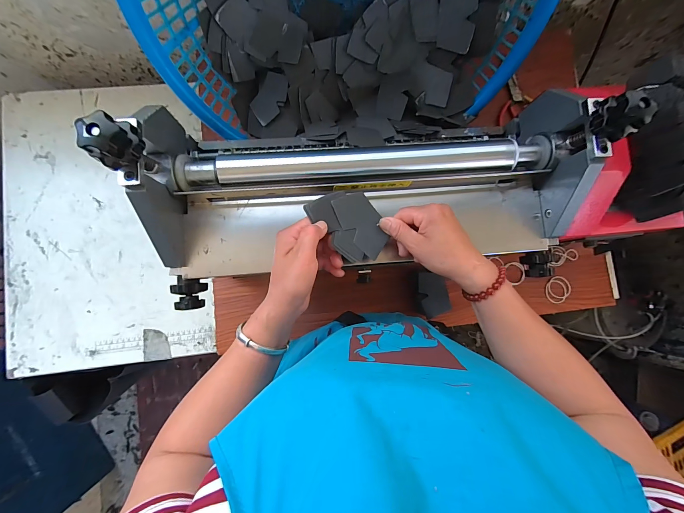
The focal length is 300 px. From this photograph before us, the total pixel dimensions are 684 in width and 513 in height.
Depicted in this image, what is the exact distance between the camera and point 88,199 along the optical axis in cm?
57.3

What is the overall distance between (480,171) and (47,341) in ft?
2.586

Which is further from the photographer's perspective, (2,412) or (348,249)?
(2,412)

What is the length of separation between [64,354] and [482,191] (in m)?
0.770

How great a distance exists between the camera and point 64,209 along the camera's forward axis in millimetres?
567

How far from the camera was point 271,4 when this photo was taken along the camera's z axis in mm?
447

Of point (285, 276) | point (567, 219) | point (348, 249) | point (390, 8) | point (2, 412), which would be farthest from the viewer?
point (2, 412)

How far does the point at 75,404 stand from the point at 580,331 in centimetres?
145.1

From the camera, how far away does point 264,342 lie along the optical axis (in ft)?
1.028

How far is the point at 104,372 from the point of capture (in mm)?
561

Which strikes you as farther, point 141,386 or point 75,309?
point 141,386

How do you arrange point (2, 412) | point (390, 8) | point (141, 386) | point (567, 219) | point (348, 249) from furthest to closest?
1. point (141, 386)
2. point (2, 412)
3. point (390, 8)
4. point (567, 219)
5. point (348, 249)

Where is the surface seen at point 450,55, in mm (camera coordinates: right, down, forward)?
(179, -332, 490)

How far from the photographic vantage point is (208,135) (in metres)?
0.601

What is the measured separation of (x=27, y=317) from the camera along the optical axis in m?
0.545

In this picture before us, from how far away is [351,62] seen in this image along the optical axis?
490mm

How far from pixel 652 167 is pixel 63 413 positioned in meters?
1.017

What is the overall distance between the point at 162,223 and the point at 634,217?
63.3 centimetres

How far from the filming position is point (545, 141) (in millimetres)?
390

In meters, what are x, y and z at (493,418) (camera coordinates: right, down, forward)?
(0.097, 0.104, 0.191)

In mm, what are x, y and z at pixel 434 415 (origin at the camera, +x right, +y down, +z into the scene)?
(60, 103, 192)

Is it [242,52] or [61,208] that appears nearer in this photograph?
[242,52]

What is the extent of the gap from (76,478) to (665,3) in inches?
86.91
